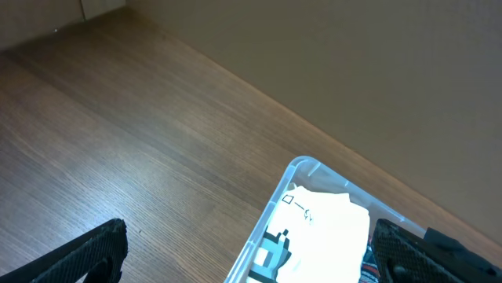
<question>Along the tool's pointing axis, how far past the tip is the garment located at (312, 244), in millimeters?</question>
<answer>135</answer>
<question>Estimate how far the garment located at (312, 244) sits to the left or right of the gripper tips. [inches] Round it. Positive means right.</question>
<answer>+3</answer>
